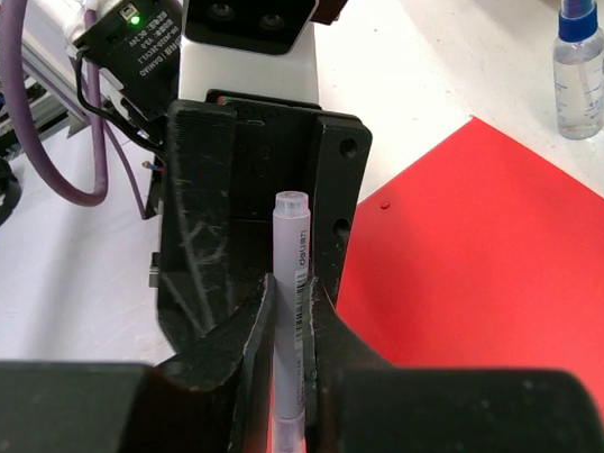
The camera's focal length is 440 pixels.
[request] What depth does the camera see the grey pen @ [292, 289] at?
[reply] 14.0 cm
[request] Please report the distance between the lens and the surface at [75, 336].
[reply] 51.6 cm
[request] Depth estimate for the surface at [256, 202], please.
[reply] 18.7 cm
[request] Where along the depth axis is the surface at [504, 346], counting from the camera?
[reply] 28.1 cm
